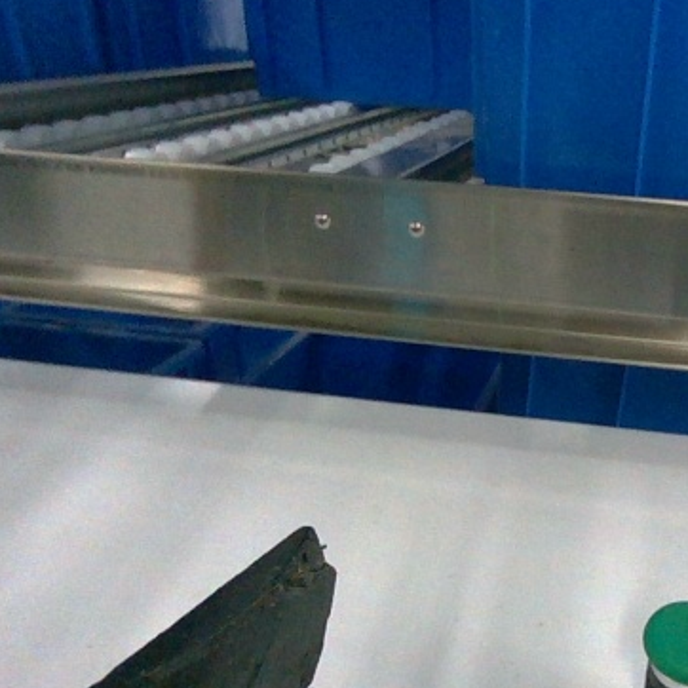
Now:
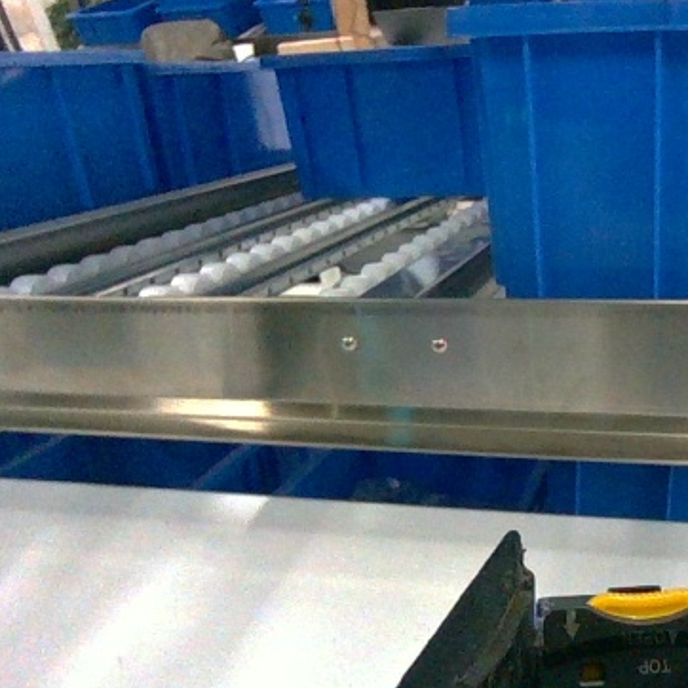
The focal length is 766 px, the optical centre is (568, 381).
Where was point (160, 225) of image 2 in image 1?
[107, 104]
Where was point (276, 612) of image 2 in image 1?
[229, 492]
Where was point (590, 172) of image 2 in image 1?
[581, 63]
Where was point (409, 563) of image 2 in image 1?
[366, 454]
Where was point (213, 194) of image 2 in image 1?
[164, 81]
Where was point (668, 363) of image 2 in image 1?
[642, 264]
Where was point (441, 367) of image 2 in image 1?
[416, 253]
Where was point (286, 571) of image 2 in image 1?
[239, 454]
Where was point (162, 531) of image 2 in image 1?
[107, 410]
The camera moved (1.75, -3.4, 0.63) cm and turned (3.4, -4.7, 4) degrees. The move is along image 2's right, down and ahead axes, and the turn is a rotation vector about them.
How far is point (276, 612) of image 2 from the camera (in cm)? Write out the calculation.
Match in image 1: (229, 492)
Lens distortion: small
Without the rotation = (229, 492) rotated by (-3.4, 4.7, -4) degrees = (308, 555)
Disparity in y = 555 - 612 = -57 px
Pixels from centre = 555 - 381 = 174 px
Depth = (focal length * move down - pixels from centre * move ahead) / disparity = (766 * (-3.4) - 174 * 0.63) / (-57) = (-2604.4 - 109.62) / (-57) = -2714.02 / (-57) = 47.6 cm
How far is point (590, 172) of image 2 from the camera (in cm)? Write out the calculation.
Match in image 1: (581, 63)
Lens distortion: small
Without the rotation = (581, 63) rotated by (-3.4, 4.7, -4) degrees = (623, 112)
Disparity in y = 112 - 172 = -60 px
Pixels from centre = 112 - 381 = -269 px
Depth = (focal length * move down - pixels from centre * move ahead) / disparity = (766 * (-3.4) - (-269) * 0.63) / (-60) = (-2604.4 - (-169.47)) / (-60) = -2434.93 / (-60) = 40.6 cm
